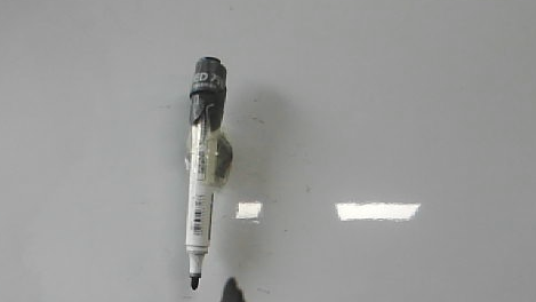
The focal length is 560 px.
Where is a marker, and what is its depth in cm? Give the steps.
Location: (209, 151)
Edges: (207, 252), (212, 58)
Span in pixels = sqrt((212 - 207)^2 + (252 - 58)^2) = 194 px
Physical span: about 11.4 cm
Depth = focal length * physical span / span in pixels = 560 * 11.4 / 194 = 32.9 cm
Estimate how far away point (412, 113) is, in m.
0.361
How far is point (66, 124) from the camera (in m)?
0.354
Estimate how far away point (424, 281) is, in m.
0.354
